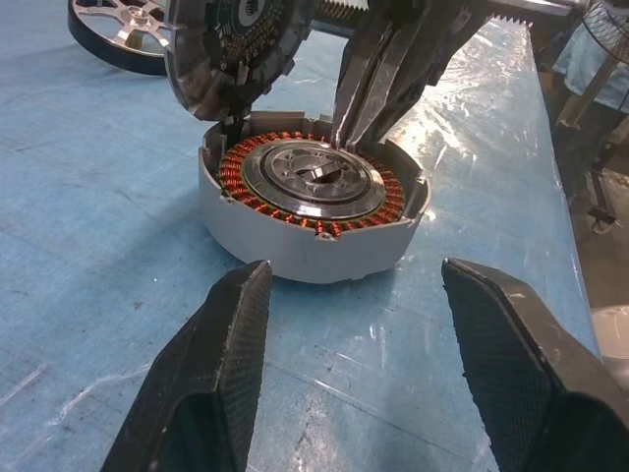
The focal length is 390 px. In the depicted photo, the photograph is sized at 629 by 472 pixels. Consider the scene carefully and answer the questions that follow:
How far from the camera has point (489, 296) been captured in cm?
7.9

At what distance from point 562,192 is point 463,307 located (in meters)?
0.215

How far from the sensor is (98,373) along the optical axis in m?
0.112

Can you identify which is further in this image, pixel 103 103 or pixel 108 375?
pixel 103 103

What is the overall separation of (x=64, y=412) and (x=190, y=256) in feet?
0.216

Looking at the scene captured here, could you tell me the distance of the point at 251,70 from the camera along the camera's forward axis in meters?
0.160

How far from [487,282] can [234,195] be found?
0.090 metres

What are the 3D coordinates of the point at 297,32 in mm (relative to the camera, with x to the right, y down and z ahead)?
(-7, -89, 164)

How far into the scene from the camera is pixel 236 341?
72 millimetres

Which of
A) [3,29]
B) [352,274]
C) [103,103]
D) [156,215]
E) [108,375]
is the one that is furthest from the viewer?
[3,29]

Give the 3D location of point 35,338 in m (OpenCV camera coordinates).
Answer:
(-0.085, 0.030, 0.117)

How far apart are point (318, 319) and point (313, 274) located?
1.8 centimetres

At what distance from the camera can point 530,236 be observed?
206 mm

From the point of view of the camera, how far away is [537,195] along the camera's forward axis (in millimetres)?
243

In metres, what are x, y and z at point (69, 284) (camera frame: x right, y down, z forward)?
(-0.085, 0.016, 0.132)

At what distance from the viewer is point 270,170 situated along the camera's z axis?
0.150 meters

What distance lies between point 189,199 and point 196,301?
60mm

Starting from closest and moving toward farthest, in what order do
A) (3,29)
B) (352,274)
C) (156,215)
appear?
(352,274), (156,215), (3,29)

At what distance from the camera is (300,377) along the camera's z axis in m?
0.123

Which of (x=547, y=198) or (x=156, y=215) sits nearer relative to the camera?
(x=156, y=215)

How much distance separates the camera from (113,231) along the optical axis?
154 millimetres

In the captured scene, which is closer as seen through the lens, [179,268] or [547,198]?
[179,268]
